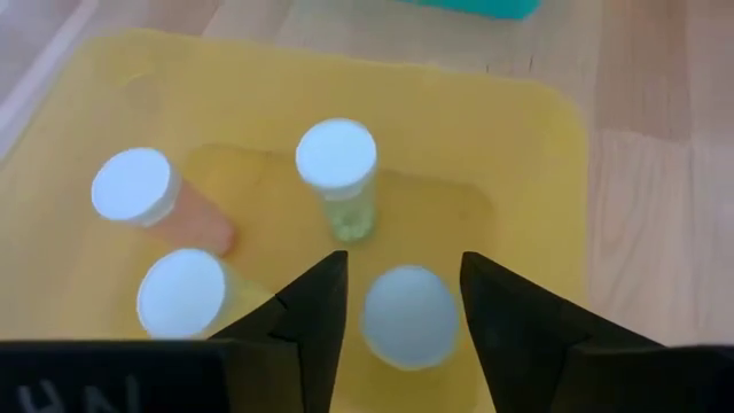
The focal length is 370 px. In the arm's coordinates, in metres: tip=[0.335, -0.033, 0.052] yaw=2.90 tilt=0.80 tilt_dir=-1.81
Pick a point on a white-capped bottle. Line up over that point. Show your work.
White-capped bottle: at (408, 317)
Where the gripper would land: (404, 275)
Gap right in the image ≈ 0.000 m
Gap up in the image ≈ -0.013 m
Image right, in the arm's axes = (cos(yaw), sin(yaw)) = (cos(2.90), sin(2.90)) = (-0.971, 0.239)
Image up, in the arm's axes = (-sin(yaw), cos(yaw)) = (-0.239, -0.971)
Move = gap right × image right + gap up × image up = 0.000 × (-0.971, 0.239) + (-0.013) × (-0.239, -0.971) = (0.003, 0.013) m
New position = tip + move = (0.335, -0.033) + (0.003, 0.013) = (0.338, -0.020) m
Length of the move = √(0.003² + 0.013²) = 0.013 m
Lined up to begin with (within 0.02 m)? 0.013 < 0.02, so yes
